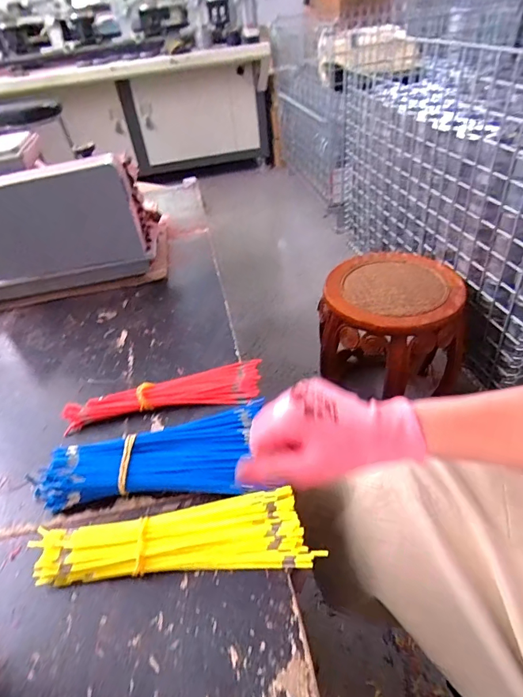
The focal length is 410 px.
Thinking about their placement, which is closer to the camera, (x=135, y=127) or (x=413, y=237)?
(x=413, y=237)

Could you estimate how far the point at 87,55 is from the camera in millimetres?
2284

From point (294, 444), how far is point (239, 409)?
150 millimetres

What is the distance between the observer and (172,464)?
0.425 m

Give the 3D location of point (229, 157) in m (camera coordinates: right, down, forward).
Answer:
(-0.209, -1.246, 2.685)

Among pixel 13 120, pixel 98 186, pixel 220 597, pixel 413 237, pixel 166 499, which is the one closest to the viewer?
pixel 220 597

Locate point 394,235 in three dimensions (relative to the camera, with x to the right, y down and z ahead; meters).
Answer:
(0.410, -0.346, 1.266)

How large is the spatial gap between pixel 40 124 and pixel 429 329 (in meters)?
1.787

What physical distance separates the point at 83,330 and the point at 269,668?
52.6 cm

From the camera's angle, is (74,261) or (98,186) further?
(74,261)

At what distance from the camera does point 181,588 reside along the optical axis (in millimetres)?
359

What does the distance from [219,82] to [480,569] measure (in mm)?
2586

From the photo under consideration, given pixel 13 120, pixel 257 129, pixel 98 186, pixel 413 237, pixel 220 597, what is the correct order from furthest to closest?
pixel 257 129
pixel 13 120
pixel 413 237
pixel 98 186
pixel 220 597

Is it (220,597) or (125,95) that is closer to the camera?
(220,597)

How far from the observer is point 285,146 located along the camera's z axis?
8.104ft

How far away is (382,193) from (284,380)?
648 mm

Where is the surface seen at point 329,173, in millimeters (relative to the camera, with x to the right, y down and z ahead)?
(313, -811, 1902)

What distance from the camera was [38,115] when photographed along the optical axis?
171.7 centimetres

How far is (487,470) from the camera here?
1.231 ft

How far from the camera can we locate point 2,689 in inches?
12.57

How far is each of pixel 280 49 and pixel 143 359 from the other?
2.509 m

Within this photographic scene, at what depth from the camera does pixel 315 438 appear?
1.057 ft

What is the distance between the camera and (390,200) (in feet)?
4.025
